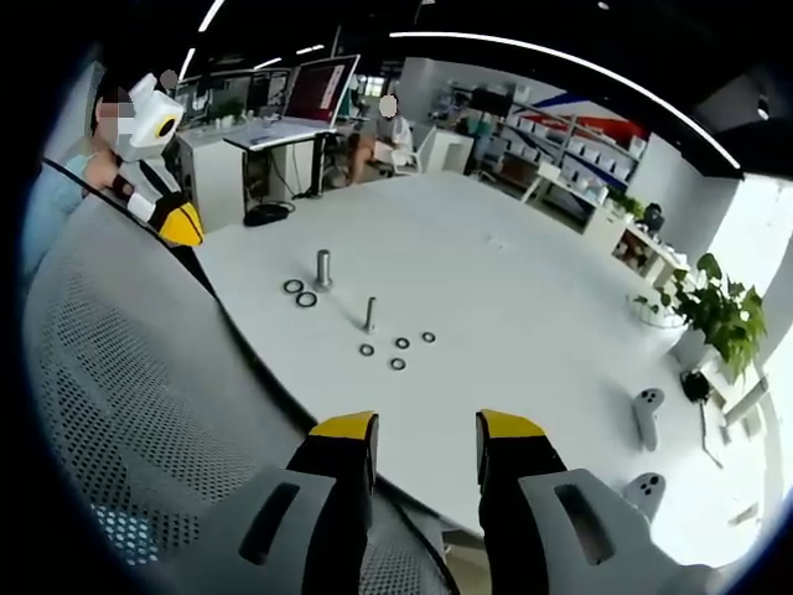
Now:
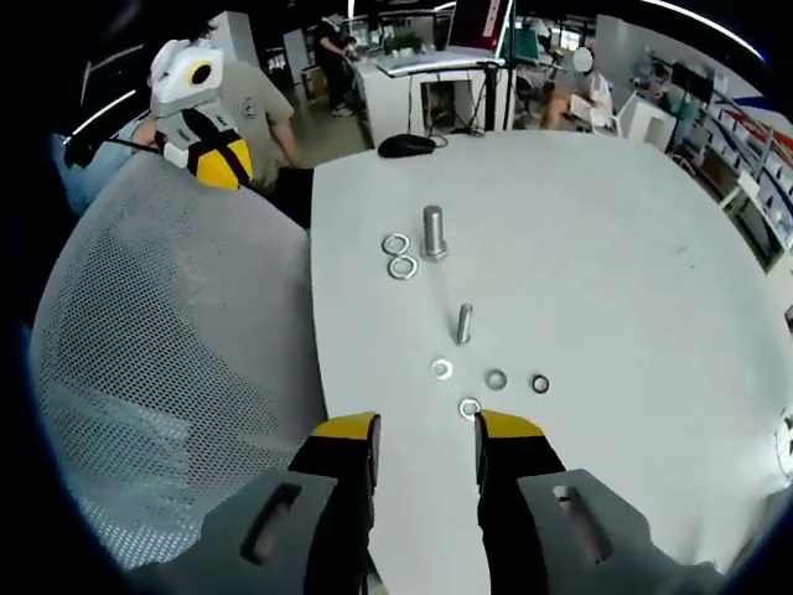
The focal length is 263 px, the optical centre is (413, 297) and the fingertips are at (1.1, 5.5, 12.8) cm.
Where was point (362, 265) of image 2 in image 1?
[276, 305]
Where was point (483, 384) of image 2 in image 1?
[396, 348]
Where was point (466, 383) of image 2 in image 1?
[386, 352]
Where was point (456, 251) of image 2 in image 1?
[339, 281]
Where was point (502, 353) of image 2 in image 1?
[400, 327]
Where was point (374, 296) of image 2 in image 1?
[297, 322]
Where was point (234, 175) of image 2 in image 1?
[196, 234]
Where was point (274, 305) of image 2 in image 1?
[216, 350]
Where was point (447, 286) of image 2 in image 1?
[344, 304]
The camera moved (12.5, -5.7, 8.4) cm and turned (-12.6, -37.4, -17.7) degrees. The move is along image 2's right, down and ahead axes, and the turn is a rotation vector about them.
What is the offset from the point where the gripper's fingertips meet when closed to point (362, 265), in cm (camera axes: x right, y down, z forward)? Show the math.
Same point in image 1: (276, 305)
Lens distortion: too large to triangulate
Depth ≈ 30.8 cm
Right of the camera = (x - centre x) × depth / focal length = (362 - 413) × 30.8 / 263 = -6.0 cm
Down from the camera = (y - centre y) × depth / focal length = (265 - 297) × 30.8 / 263 = -3.7 cm
From the fingertips = (right, down, depth) - fingertips = (-6.0, -3.7, 30.8) - (1.1, 5.5, 12.8) = (-7.1, -9.2, 18.0) cm
Would closing now pinch that exact spot? no
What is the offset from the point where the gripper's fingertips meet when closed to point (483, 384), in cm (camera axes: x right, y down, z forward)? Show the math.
Same point in image 1: (396, 348)
Lens distortion: small
Without the rotation = (396, 348) rotated by (12.6, 37.4, 17.7) degrees = (575, 314)
Disparity in x = 575 - 483 = 92 px
Pixels from centre = 575 - 413 = 162 px
Depth = (focal length × move right - pixels from centre × move ahead) / disparity = (263 × 12.5 - 162 × 8.4) / 92 = (3287.5 - 1360.8) / 92 = 1926.7 / 92 = 20.9 cm
Right of the camera ≈ 6.0 cm
Down from the camera ≈ 7.5 cm
From the fingertips = (right, down, depth) - fingertips = (6.0, 7.5, 20.9) - (1.1, 5.5, 12.8) = (4.9, 2.0, 8.1) cm
Would closing now pinch that exact spot? no
